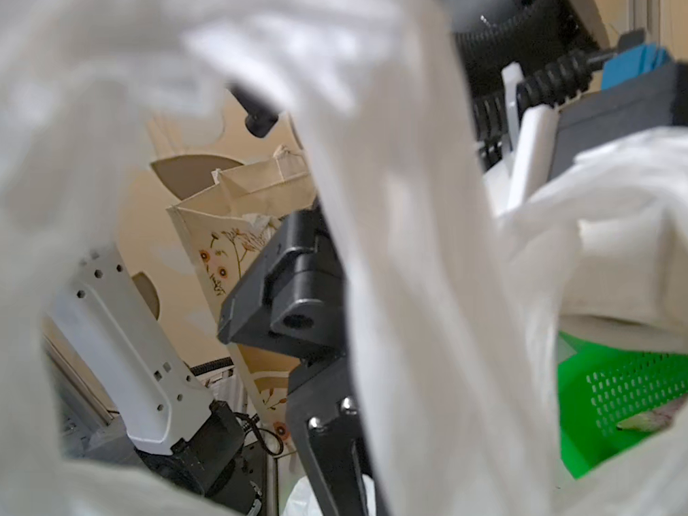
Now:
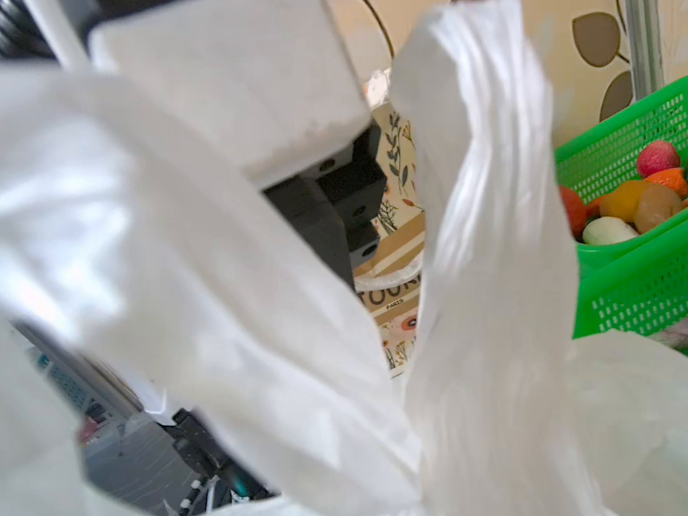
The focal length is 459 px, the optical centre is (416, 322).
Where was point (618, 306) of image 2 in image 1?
[612, 381]
